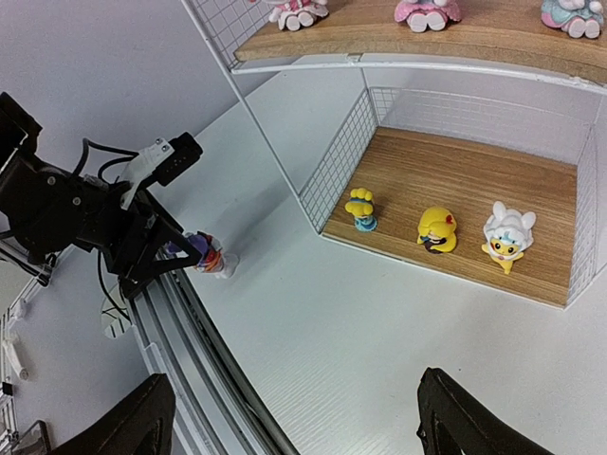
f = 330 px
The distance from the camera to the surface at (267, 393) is 32 cm.
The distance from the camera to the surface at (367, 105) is 43 cm.
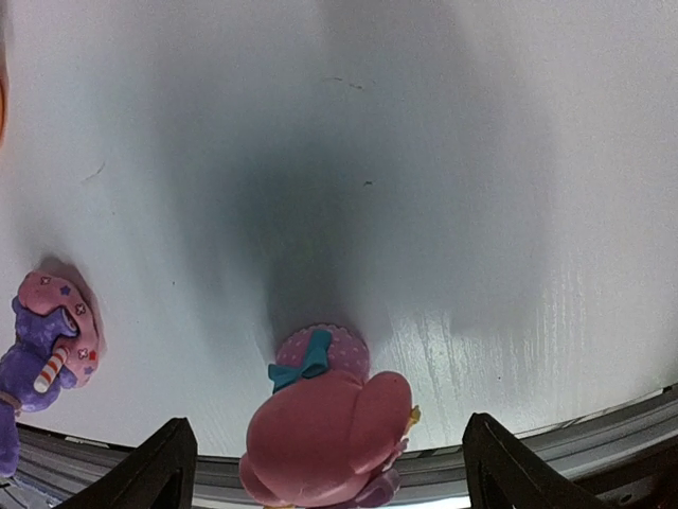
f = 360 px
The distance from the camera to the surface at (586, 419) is 12 cm.
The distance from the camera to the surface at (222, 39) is 10 cm.
